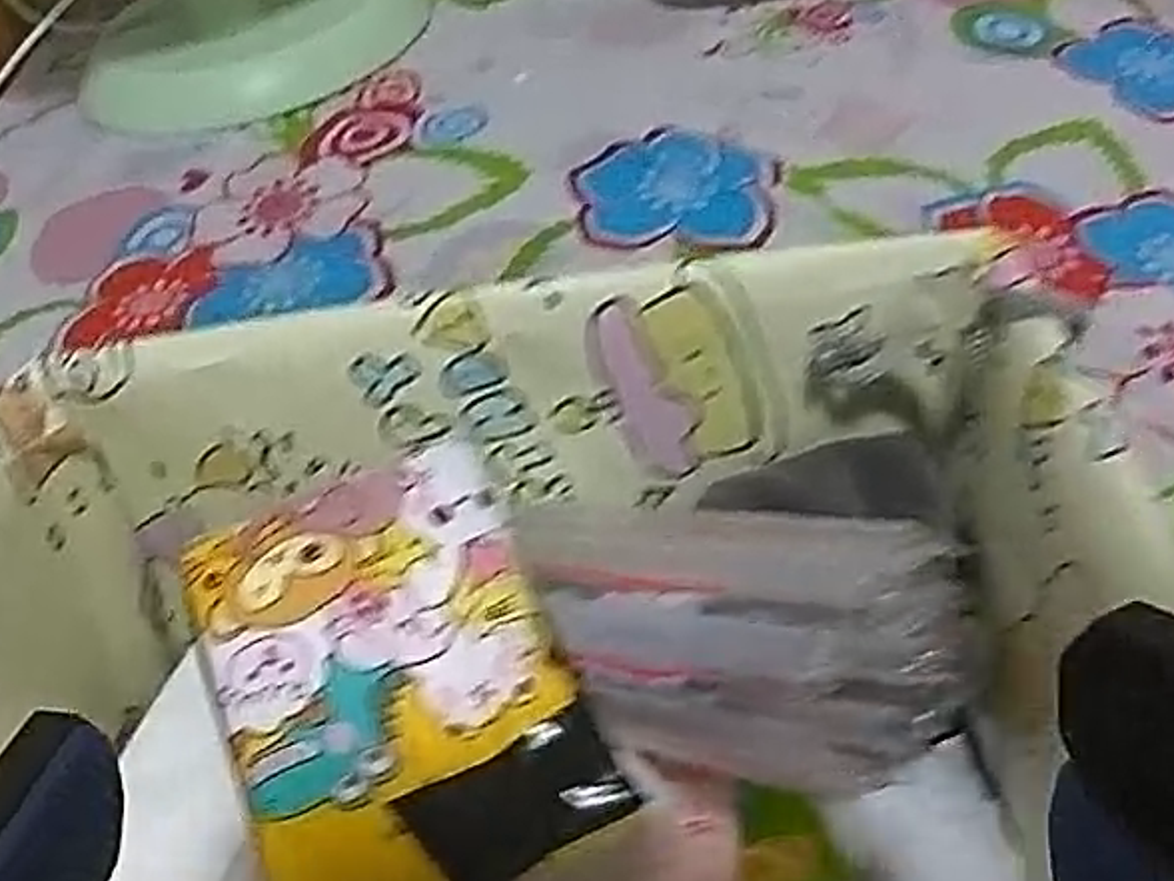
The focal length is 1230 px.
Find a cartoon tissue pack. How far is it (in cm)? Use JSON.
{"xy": [438, 808], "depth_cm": 15.5}
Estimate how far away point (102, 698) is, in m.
0.225
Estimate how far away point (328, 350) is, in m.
0.222
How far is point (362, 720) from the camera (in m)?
0.164
